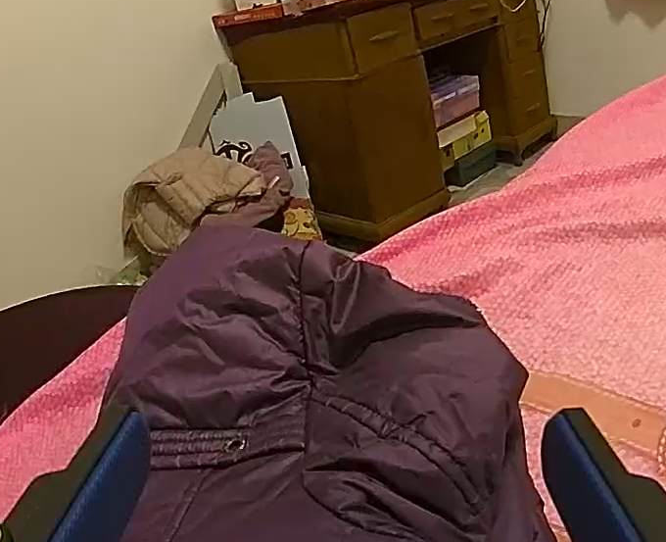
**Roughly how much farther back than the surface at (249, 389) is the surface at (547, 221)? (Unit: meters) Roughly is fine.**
0.2

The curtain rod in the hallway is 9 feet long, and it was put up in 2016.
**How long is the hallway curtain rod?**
9 feet

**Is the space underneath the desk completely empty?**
No, boxes are stacked there.

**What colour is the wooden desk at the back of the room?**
Brown

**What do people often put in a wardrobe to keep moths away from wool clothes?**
Cedar blocks or mothballs

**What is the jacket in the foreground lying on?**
It is lying on a pink textured blanket or bedspread.

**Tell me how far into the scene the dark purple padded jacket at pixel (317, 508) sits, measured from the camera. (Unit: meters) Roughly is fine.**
0.2

